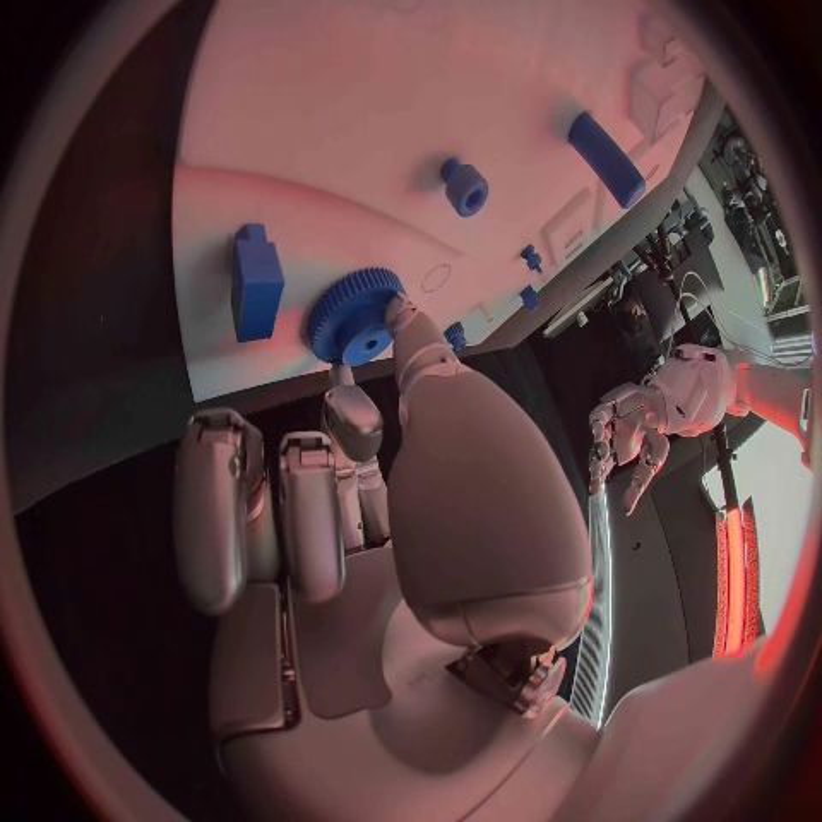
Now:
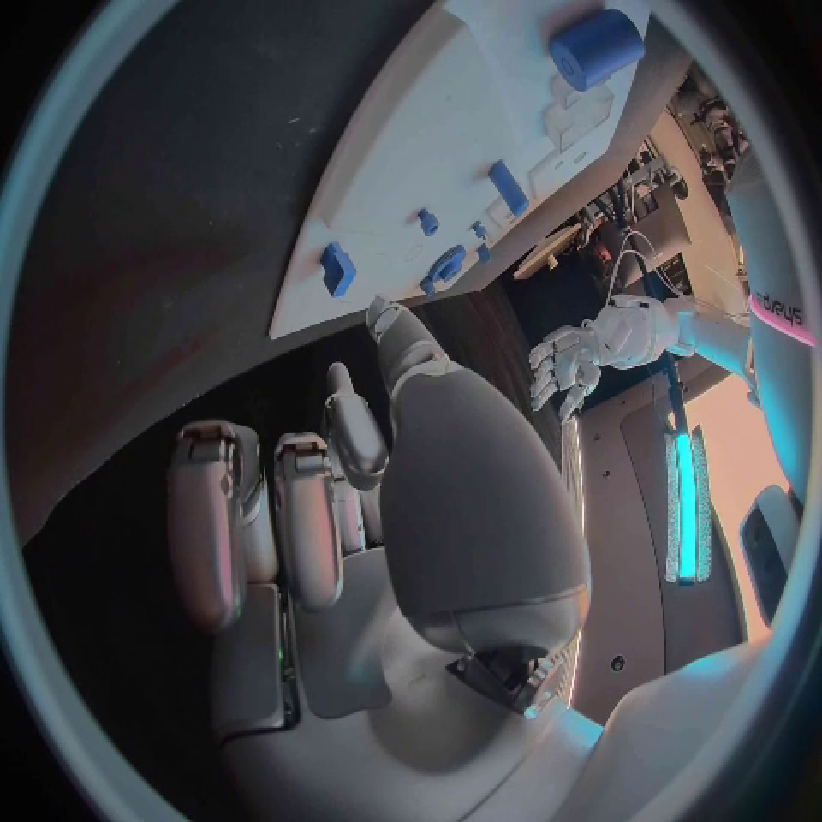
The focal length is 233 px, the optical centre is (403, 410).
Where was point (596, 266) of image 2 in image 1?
[628, 322]
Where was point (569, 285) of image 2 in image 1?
[599, 344]
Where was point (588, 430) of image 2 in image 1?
[617, 498]
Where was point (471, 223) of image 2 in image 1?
[521, 248]
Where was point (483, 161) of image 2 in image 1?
[567, 107]
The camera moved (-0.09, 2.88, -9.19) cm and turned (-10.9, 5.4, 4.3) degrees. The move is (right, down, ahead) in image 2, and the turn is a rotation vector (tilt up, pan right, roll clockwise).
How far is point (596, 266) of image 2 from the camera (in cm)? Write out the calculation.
Match in image 1: (628, 322)
Lens distortion: too large to triangulate
Depth ≈ 146.7 cm
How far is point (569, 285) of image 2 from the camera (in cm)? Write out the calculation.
Match in image 1: (599, 344)
Lens distortion: too large to triangulate
Depth ≈ 181.7 cm
